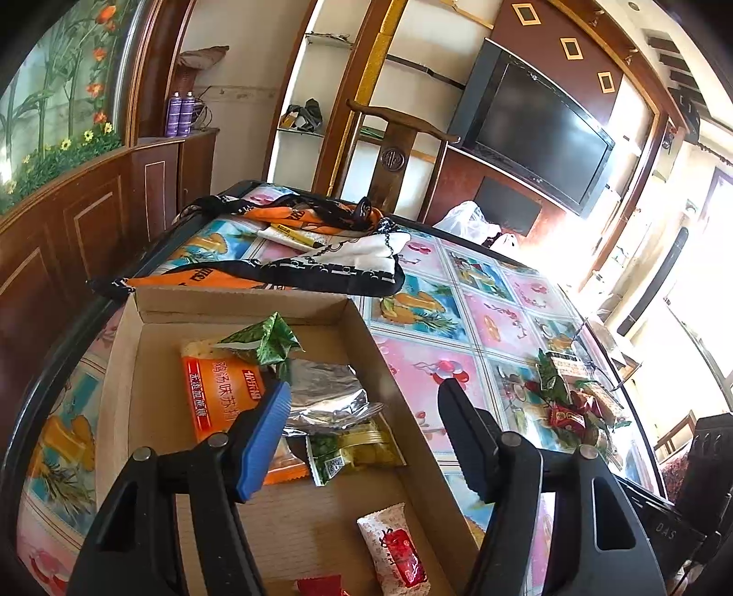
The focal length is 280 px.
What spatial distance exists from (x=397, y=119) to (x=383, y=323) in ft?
2.971

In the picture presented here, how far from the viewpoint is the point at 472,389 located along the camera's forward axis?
0.903 feet

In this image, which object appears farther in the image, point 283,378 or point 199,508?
point 283,378

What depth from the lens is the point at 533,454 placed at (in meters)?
0.062

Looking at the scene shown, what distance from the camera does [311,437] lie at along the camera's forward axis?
16.9cm

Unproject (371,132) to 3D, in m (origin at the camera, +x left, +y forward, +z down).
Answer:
(-0.035, 1.261, -0.918)

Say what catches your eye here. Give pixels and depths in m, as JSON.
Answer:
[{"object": "large flat television", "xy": [538, 131], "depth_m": 1.128}, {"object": "desk", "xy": [495, 317], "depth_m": 0.404}, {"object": "carved wooden chair", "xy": [396, 154], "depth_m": 0.958}]

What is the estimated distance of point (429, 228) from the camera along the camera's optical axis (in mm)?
591

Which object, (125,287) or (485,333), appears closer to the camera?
(125,287)

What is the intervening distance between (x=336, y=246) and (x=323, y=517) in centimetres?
30.4

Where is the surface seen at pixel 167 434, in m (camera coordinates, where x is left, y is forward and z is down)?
(0.134, 0.143, 0.085)

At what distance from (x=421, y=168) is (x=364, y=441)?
1.575 m

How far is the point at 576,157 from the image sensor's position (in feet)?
3.938

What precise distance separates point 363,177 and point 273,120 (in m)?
0.586

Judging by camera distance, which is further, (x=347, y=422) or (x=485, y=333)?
(x=485, y=333)

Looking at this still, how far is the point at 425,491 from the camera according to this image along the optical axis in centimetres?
16.1

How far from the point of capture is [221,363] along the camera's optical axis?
0.179 m

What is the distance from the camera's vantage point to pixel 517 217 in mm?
1611
